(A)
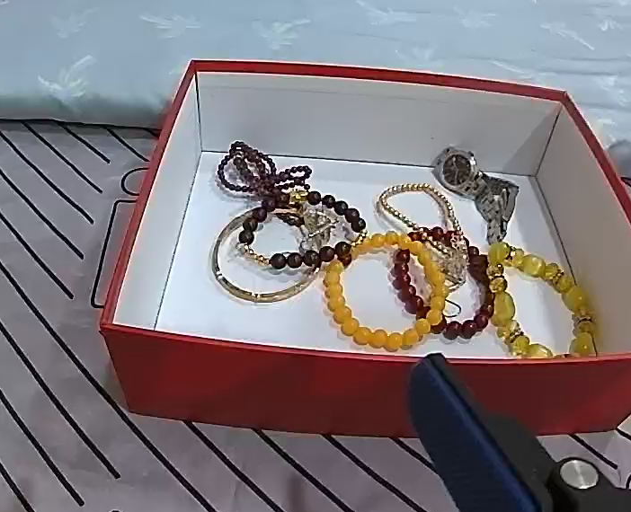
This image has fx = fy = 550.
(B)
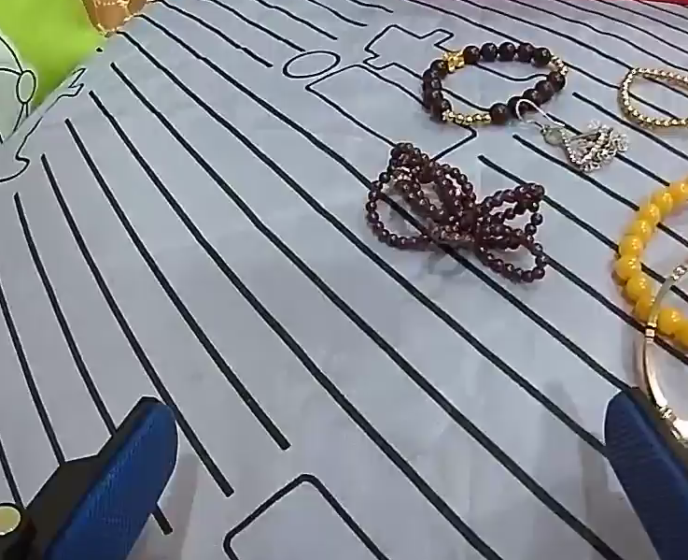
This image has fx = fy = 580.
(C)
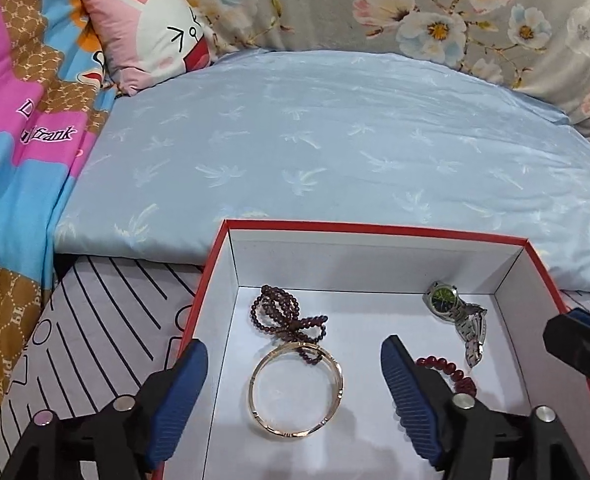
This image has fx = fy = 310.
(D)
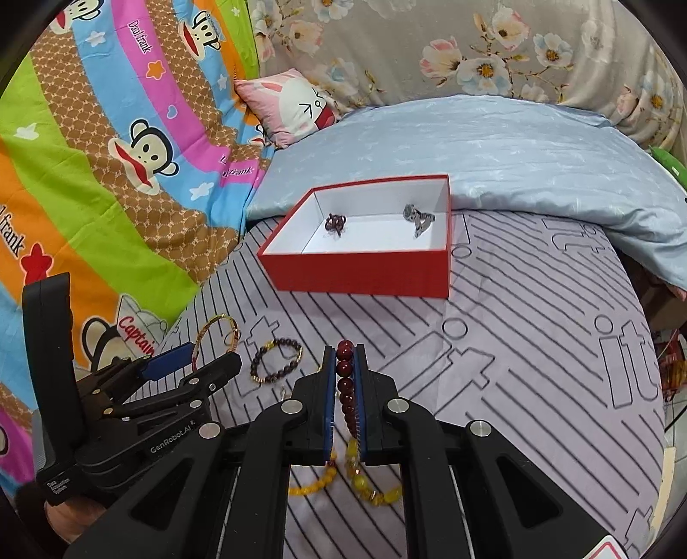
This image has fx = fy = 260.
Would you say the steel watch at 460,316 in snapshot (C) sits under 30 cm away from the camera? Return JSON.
{"answer": true}
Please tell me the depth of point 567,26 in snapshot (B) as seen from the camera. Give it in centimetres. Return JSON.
{"answer_cm": 24.4}
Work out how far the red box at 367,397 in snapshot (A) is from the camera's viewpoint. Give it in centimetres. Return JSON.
{"answer_cm": 19.2}
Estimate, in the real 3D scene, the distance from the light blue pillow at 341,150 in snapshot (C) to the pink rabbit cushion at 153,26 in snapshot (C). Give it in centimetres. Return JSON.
{"answer_cm": 57.6}
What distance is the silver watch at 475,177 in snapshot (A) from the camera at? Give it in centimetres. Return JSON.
{"answer_cm": 31.8}
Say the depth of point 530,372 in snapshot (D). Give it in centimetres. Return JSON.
{"answer_cm": 18.4}
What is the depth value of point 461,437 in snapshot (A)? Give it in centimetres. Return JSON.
{"answer_cm": 9.5}
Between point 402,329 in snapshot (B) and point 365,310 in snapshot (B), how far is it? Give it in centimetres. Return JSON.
{"answer_cm": 1.3}
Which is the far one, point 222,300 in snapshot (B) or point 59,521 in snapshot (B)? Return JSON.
{"answer": "point 222,300 in snapshot (B)"}
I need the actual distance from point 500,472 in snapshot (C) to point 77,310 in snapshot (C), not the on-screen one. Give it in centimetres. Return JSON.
{"answer_cm": 33.4}
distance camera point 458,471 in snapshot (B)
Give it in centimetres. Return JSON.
{"answer_cm": 12.7}
